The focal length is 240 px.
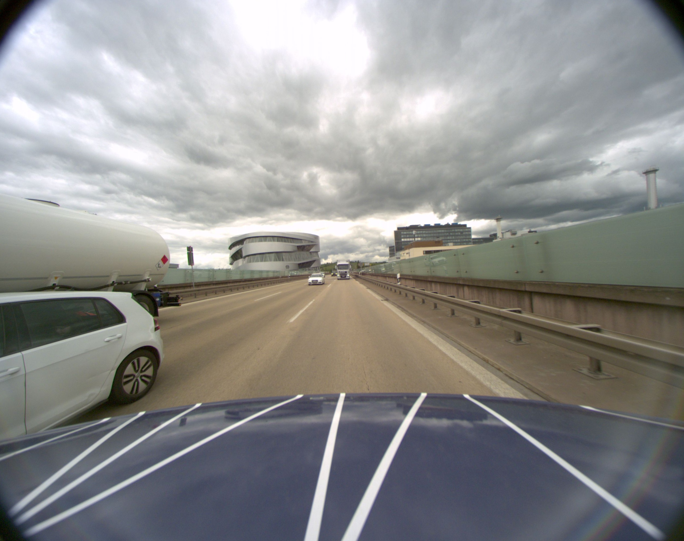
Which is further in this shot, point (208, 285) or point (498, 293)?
point (208, 285)

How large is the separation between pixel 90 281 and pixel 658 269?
10.6m

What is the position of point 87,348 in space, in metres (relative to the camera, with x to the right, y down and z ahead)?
(-2.74, 0.80, 2.57)

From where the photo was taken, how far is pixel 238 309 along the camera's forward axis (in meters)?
11.4

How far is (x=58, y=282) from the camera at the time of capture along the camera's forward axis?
205 inches

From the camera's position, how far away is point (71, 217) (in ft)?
19.5

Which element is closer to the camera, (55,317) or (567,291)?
(55,317)

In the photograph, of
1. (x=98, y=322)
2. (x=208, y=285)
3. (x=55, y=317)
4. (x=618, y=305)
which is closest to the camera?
(x=55, y=317)

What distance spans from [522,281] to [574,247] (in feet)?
4.97

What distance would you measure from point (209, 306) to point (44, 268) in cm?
820

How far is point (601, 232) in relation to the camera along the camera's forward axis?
12.1 ft

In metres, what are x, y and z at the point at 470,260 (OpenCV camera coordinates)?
(4.09, -0.42, 7.72)

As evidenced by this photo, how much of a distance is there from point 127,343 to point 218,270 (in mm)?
19746

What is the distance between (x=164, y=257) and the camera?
8189 mm

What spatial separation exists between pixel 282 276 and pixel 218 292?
69.7 feet

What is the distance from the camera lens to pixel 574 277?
4.19m

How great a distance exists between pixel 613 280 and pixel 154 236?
11677 mm

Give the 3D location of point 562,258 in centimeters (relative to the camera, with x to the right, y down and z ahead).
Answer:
(405, -26, 444)

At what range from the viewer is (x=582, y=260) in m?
4.02

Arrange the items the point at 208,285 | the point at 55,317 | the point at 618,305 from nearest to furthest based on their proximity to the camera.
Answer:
the point at 55,317
the point at 618,305
the point at 208,285

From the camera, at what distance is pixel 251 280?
28.5 meters

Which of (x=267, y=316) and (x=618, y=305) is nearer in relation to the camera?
(x=618, y=305)

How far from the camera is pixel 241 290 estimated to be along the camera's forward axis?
77.8ft
